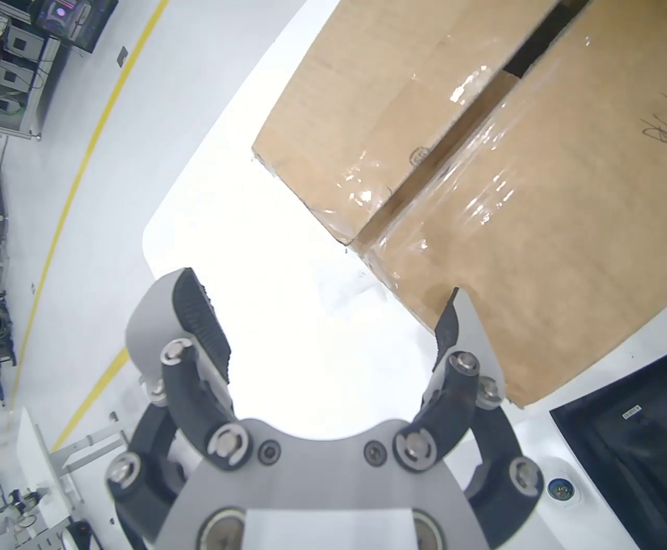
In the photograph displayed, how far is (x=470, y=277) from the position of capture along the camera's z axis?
0.435 ft

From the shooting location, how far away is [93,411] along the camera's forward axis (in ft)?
6.661

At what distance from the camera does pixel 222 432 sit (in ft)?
0.203

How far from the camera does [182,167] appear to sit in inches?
52.84

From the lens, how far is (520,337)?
0.397ft

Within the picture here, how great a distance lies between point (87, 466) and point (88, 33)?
3.857m

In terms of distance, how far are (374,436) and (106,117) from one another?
251.9 centimetres

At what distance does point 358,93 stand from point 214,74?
1.513m

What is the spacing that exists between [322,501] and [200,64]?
70.49 inches

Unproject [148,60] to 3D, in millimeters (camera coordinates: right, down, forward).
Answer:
(-1086, -1336, 1412)

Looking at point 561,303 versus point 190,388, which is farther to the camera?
point 561,303

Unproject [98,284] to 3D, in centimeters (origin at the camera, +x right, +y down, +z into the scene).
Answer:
(-172.4, 5.6, 181.6)

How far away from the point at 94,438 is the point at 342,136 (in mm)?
1946

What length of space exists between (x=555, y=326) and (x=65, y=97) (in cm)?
336.7

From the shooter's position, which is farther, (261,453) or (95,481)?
(95,481)

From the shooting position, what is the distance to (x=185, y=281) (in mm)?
101

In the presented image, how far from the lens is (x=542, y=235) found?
11.9 centimetres

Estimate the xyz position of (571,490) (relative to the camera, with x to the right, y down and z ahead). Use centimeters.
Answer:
(48.1, 41.7, 41.9)

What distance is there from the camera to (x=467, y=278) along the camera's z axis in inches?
5.24

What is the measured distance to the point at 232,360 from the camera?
0.447 metres

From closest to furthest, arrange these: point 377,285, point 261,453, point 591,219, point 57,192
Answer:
point 261,453
point 591,219
point 377,285
point 57,192

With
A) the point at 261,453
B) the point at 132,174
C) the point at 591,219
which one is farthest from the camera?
the point at 132,174

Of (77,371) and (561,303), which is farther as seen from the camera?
(77,371)
